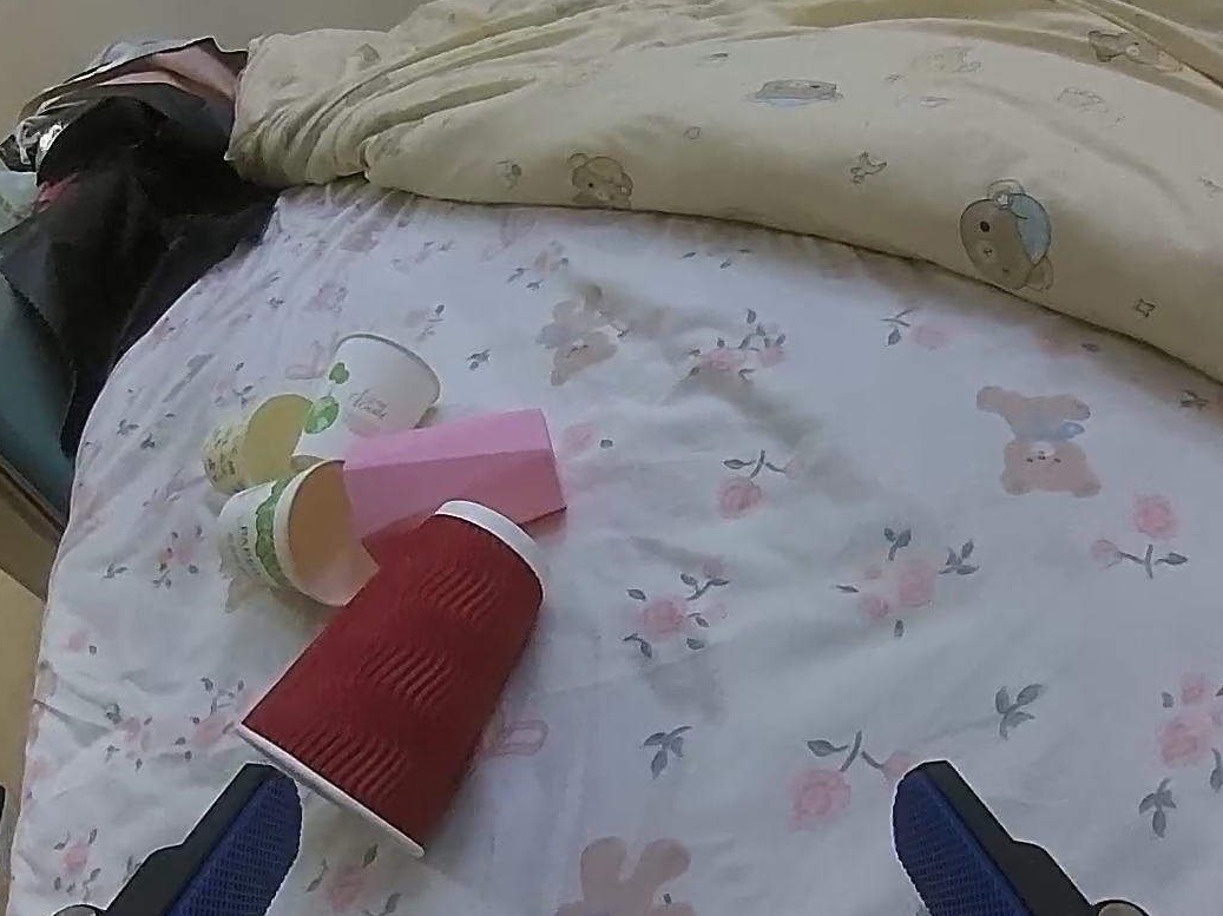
* **the pink box seen at (497, 458) z-depth:** 32.0cm
* **breadth of the red ribbed cup seen at (379, 718):** 7.1cm
* **camera-to-yellow bear-print duvet seen at (1001, 91) distance:** 31.8cm
